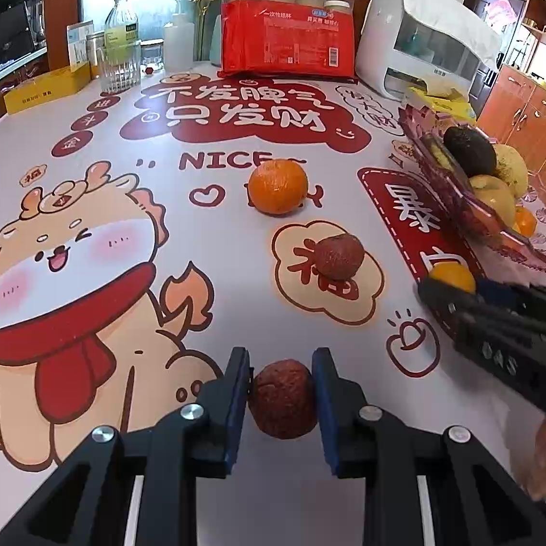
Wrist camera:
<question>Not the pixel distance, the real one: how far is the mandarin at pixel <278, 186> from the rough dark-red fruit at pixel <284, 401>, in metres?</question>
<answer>0.150 metres</answer>
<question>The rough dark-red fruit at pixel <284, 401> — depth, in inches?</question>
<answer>3.9 inches</answer>
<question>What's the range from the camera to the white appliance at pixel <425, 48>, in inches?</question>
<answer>15.7 inches</answer>
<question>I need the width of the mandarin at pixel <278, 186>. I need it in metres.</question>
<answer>0.045 metres</answer>
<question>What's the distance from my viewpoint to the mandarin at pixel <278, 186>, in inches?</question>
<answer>8.0 inches</answer>
